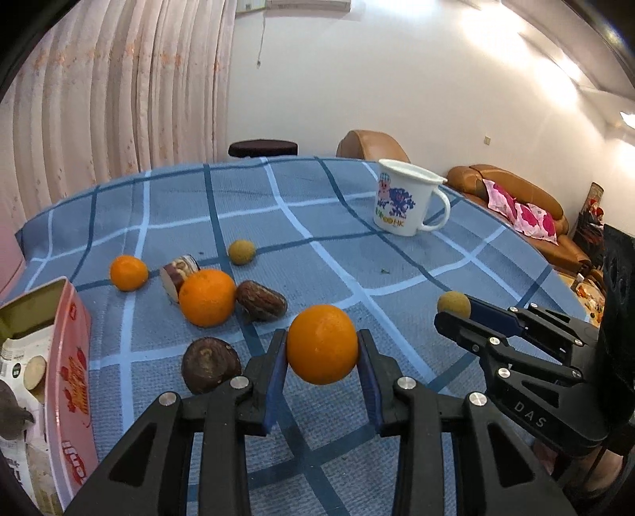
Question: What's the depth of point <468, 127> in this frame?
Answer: 193.9 centimetres

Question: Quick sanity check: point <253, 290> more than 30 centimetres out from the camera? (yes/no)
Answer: no

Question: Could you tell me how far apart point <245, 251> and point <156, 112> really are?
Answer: 159.7 centimetres

